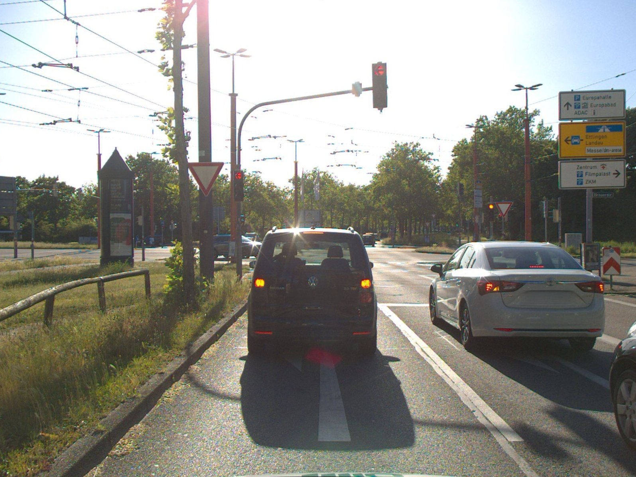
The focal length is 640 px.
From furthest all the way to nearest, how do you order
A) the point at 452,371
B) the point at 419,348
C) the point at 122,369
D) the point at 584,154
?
the point at 584,154, the point at 419,348, the point at 452,371, the point at 122,369

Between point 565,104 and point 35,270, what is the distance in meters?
21.4

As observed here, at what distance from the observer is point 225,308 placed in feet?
39.5

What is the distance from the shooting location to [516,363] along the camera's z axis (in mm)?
7938

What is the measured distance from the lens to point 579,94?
73.2ft

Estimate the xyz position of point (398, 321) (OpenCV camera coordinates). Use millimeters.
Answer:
(1478, 1450, 11765)

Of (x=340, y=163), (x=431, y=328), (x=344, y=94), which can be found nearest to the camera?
(x=431, y=328)

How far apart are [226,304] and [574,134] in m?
15.1

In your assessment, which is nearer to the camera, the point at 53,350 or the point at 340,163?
the point at 53,350

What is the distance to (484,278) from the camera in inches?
336

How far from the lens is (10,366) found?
559cm

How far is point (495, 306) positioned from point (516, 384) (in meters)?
1.55

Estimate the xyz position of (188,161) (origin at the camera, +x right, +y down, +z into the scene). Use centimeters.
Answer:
(-251, -143, 1243)

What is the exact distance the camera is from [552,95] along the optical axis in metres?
22.4

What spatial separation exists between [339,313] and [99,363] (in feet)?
9.68

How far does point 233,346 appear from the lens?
30.1 ft

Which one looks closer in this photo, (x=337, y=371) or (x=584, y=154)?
(x=337, y=371)

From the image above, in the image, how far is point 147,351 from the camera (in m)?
7.75

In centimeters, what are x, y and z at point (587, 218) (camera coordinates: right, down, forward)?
(3040, -212, 7242)

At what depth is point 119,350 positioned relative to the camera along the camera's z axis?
7.29m

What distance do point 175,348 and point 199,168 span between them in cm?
714

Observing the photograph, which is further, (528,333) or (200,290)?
(200,290)

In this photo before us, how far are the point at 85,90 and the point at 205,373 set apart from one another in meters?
16.8
